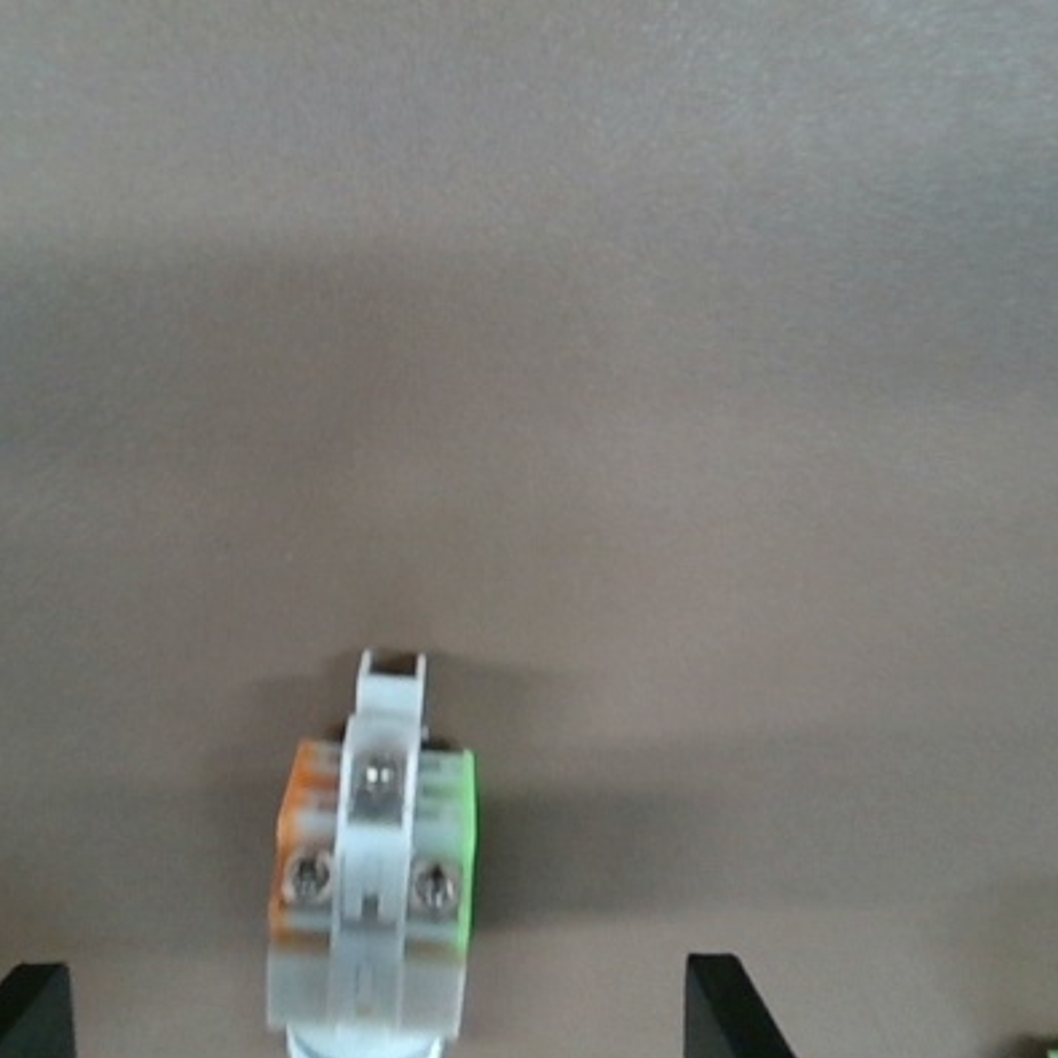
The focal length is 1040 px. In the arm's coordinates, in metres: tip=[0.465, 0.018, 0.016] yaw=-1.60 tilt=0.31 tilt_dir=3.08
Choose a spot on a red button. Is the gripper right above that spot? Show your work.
Red button: at (370, 912)
Going straight down, the gripper lands at: (385, 982)
Gap right in the picture ~ -0.001 m
Gap up in the picture ~ 0.020 m
Picture right, in the arm's axes = (cos(yaw), sin(yaw)) = (cos(-1.60), sin(-1.60)) = (-0.029, -1.000)
Picture up, in the arm's axes = (-sin(yaw), cos(yaw)) = (1.000, -0.029)
Move = gap right * picture right + gap up * picture up = -0.001 * (-0.029, -1.000) + 0.020 * (1.000, -0.029) = (0.020, 0.000) m
Goal = tip + move = (0.465, 0.018) + (0.020, 0.000) = (0.485, 0.018) m
Length of the move = sqrt(0.020**2 + 0.000**2) = 0.02000 m
Lined up (within 0.02 m)? 0.02000 >= 0.02, so no
